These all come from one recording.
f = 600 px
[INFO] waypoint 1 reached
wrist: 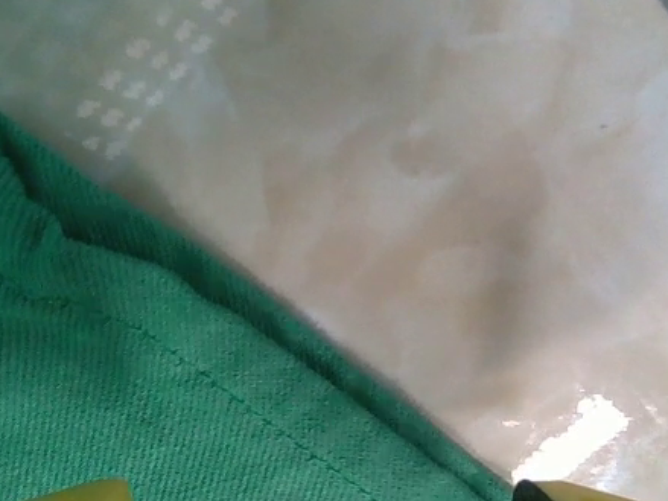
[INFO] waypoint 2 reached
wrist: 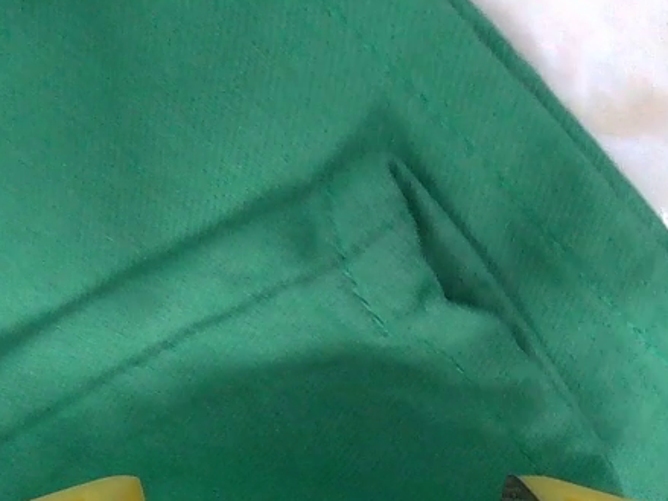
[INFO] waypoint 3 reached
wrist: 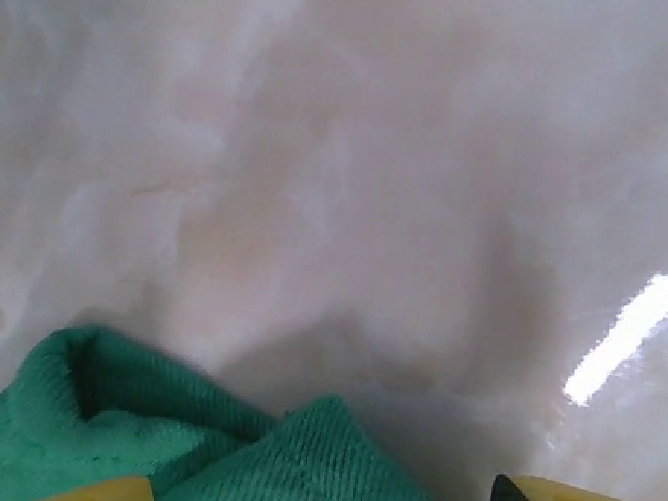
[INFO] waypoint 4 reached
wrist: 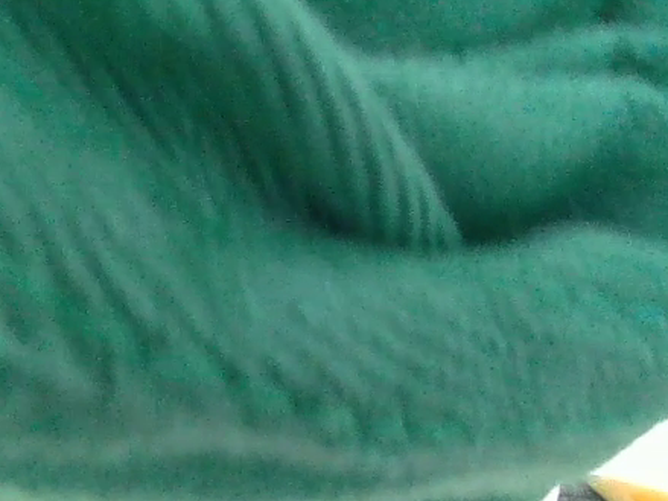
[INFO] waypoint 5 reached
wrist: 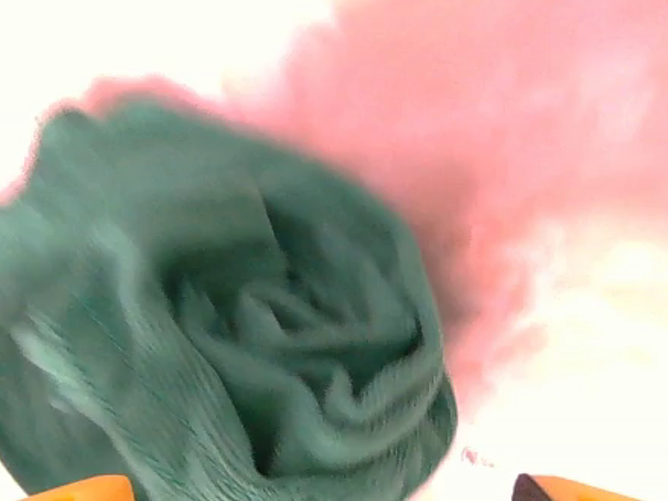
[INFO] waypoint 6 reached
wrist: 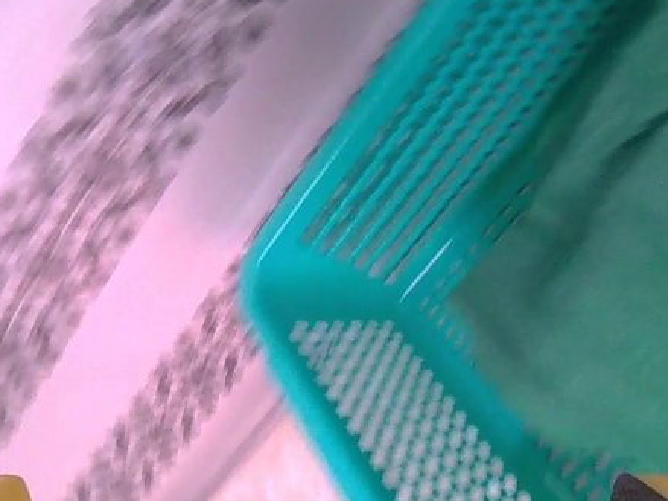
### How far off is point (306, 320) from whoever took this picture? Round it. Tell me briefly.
Roughly 13 inches.

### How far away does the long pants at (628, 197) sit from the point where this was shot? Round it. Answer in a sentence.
That's 9 inches.

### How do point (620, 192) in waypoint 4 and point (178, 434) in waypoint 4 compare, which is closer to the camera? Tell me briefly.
Point (178, 434) in waypoint 4.

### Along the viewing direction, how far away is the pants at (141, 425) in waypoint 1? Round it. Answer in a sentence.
It's roughly 4 inches from the lens.

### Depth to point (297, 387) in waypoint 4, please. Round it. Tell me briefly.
Looks like 2 inches.

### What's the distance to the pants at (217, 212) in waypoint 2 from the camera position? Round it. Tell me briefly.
Maybe 4 inches.

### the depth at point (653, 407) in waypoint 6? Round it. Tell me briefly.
Maybe 8 inches.

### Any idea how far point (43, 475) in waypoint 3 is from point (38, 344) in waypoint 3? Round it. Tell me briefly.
approx 1 inch

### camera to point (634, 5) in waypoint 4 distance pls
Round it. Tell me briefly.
Approximately 4 inches.

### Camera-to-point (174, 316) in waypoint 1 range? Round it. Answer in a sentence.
That's 4 inches.

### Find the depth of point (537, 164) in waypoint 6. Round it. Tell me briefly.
About 13 inches.

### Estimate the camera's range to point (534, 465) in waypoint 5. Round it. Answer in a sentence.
Its depth is about 7 inches.

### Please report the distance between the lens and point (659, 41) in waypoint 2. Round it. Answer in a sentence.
It's about 4 inches away.

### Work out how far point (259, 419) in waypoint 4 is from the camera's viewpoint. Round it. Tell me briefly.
2 inches, roughly.

